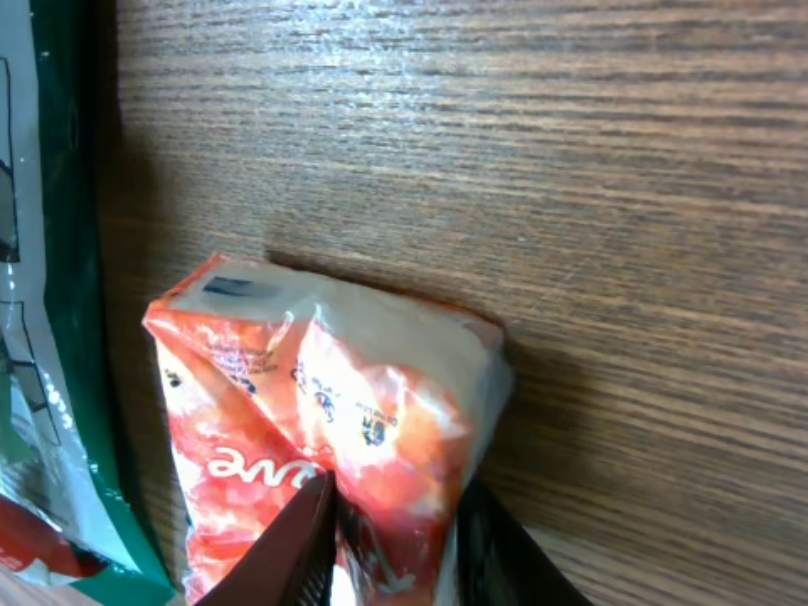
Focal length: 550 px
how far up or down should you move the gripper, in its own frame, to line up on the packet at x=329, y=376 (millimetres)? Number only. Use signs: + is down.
-26
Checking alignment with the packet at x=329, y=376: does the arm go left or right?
left
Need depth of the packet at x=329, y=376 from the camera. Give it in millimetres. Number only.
83
